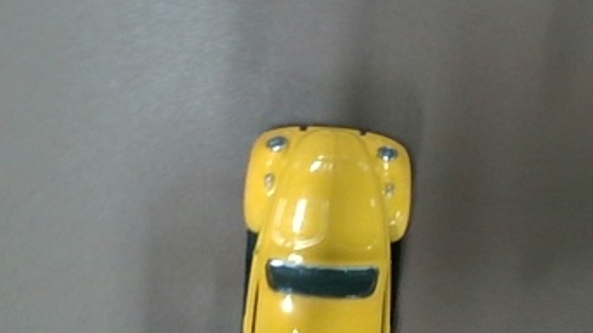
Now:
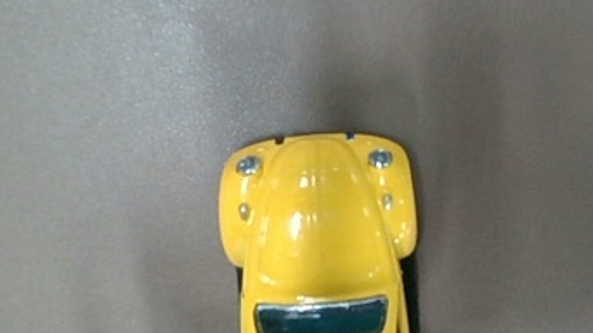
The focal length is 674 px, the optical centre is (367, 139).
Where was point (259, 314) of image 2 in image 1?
moved
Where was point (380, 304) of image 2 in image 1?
moved
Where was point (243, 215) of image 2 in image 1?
moved
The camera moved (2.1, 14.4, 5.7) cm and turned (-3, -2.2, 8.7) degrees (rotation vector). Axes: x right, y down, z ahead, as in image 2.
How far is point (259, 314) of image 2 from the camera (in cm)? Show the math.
In image 1: it moved, so can't triangulate
Estimated depth ≈ 15.0 cm
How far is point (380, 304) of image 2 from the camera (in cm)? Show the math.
In image 1: it moved, so can't triangulate
Estimated depth ≈ 15.2 cm
